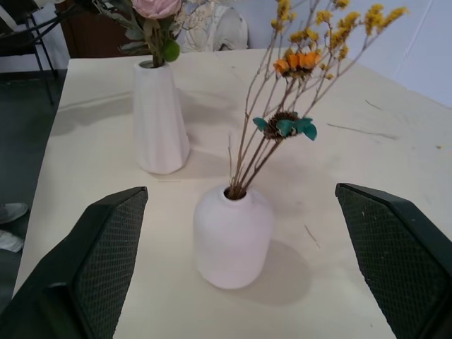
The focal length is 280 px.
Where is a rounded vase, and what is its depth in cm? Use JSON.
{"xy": [233, 236], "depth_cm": 23.3}
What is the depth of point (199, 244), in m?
0.25
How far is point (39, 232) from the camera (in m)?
0.31
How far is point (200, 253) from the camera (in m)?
0.26
